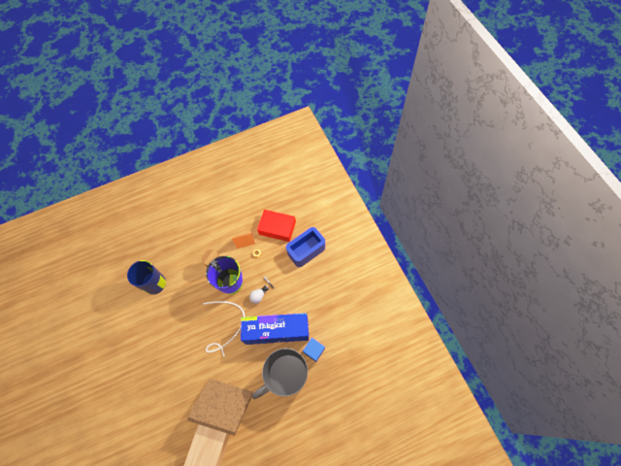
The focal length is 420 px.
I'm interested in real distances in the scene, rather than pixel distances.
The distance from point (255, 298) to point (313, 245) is 168 mm.
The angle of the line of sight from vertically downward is 23°.
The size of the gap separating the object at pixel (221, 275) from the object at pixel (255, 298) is 23 mm.
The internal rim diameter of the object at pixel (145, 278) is 50 mm.
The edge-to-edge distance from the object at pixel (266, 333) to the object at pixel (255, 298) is 36 mm.
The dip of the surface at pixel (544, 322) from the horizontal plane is 90°.
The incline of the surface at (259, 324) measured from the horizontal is 0°.
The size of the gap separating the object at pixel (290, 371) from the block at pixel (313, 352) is 11 mm.
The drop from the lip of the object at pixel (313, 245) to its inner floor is 32 mm.
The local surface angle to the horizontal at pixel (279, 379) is 0°.
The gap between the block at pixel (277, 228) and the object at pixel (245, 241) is 12 mm.
